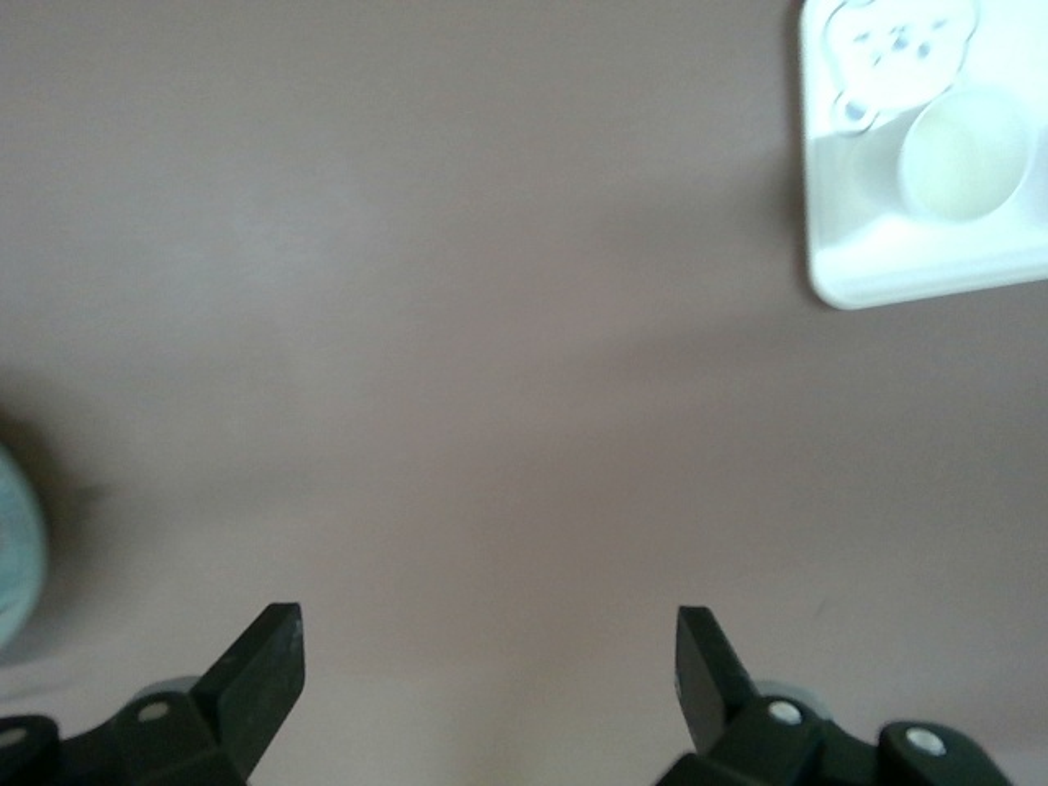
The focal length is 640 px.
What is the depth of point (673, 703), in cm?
55.0
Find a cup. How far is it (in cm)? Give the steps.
Pixel: (960, 153)
Edge pixels: (963, 90), (963, 221)
Apparent span = 221 - 90 = 131 px
True span ≈ 7.4 cm
Depth = focal length * true span / apparent span = 640 * 7.4 / 131 = 36.2 cm
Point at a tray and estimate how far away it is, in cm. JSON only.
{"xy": [917, 277], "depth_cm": 45.4}
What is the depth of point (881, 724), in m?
0.56
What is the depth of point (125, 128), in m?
0.42
